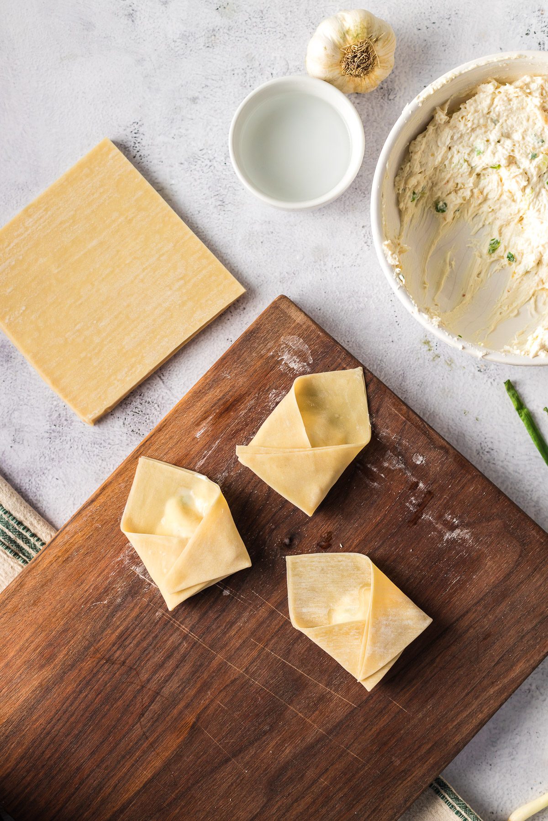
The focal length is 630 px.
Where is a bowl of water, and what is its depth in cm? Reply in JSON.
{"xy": [296, 142], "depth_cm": 31.6}
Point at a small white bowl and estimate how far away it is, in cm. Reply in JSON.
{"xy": [279, 98], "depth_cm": 31.3}
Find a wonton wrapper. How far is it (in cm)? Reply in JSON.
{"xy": [181, 530], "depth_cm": 31.0}
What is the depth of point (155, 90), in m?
0.33
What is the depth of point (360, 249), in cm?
32.8
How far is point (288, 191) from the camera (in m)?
0.32
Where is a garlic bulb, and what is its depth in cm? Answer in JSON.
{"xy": [351, 51], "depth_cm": 29.8}
